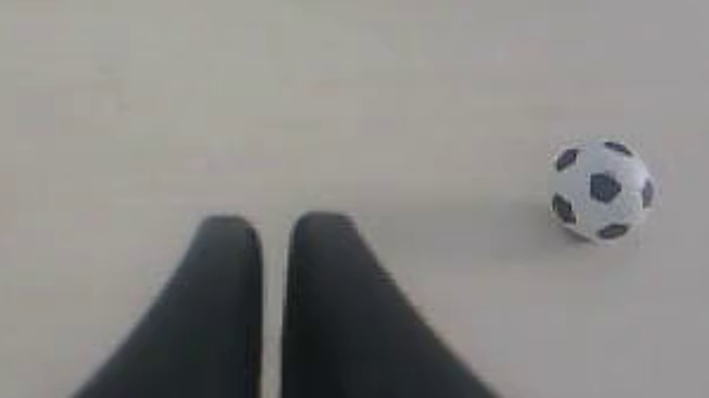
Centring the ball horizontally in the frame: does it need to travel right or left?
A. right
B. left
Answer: B. left
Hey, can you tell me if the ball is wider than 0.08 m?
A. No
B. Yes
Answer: A. No
